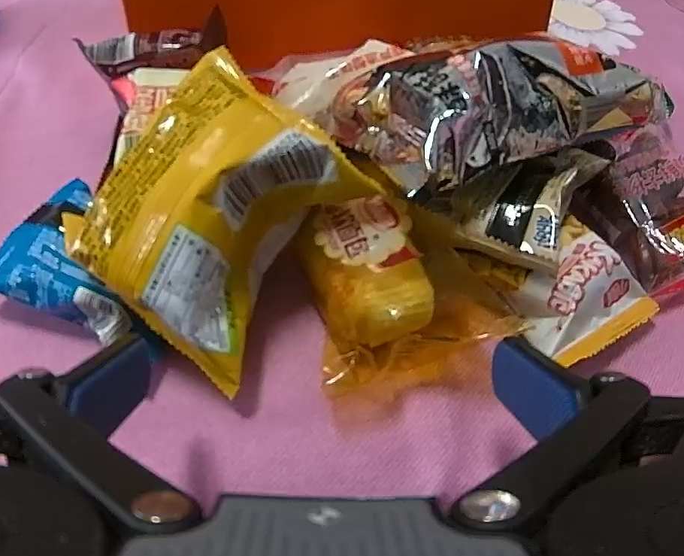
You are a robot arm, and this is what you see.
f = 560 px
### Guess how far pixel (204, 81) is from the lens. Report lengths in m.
0.199

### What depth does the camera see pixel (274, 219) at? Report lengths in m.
0.189

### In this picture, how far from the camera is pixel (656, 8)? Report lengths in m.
0.445

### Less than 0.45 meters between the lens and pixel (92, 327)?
yep

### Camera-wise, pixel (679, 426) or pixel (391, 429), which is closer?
pixel (679, 426)

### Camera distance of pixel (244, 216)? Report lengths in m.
0.179

